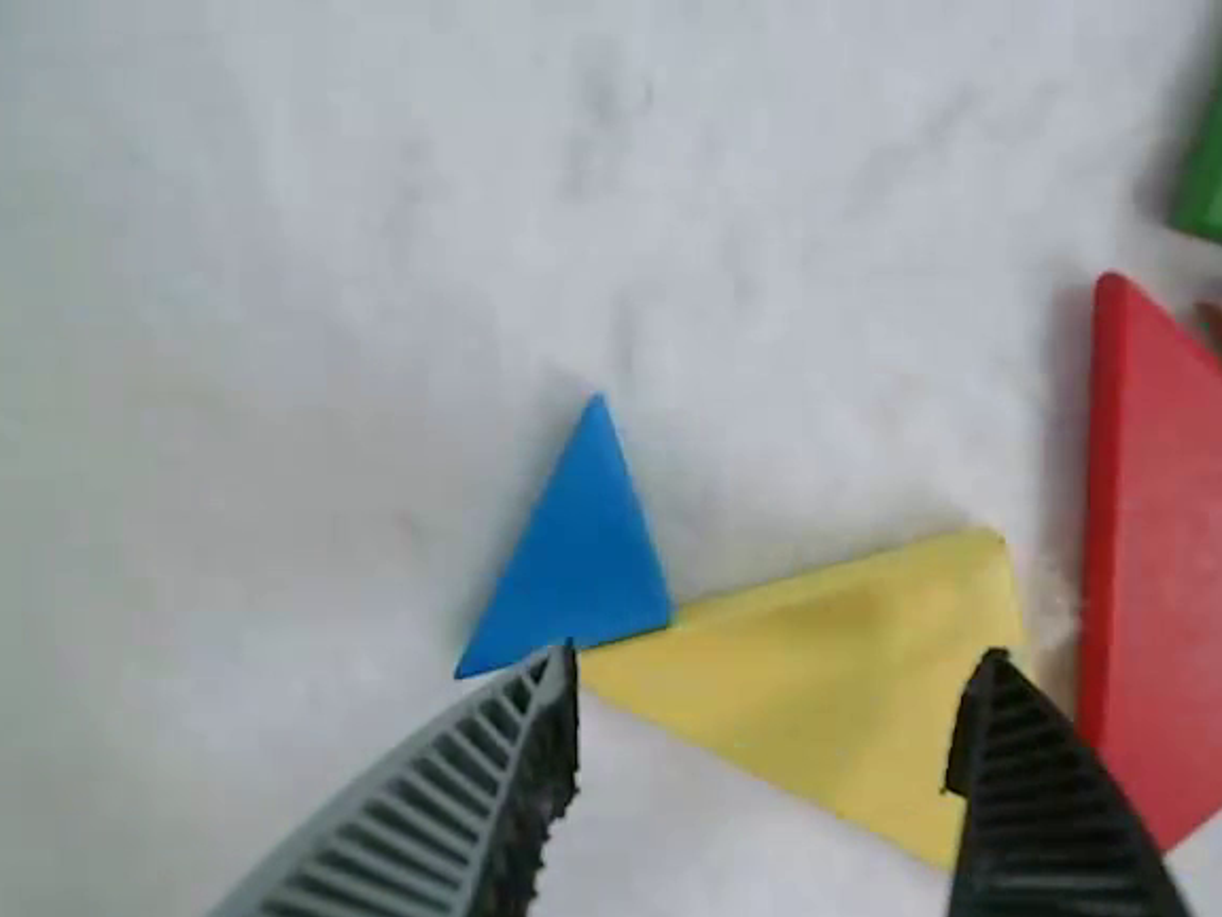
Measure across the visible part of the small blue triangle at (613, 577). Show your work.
Actual size ≈ 2.4 cm
Edge pixels: (521, 531), (670, 606)
Size in pixels = √((670 - 521)² + (606 - 531)²) = 167 px
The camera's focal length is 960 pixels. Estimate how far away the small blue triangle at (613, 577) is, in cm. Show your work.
Distance = focal length × actual size / size in pixels = 960 × 2.4 / 167 = 13.8 cm
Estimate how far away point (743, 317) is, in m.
0.132
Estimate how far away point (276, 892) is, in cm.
8.2
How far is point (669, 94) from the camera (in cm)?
12.5
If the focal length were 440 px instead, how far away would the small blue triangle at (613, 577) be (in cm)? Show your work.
Distance = focal length × actual size / size in pixels = 440 × 2.4 / 167 = 6.3 cm
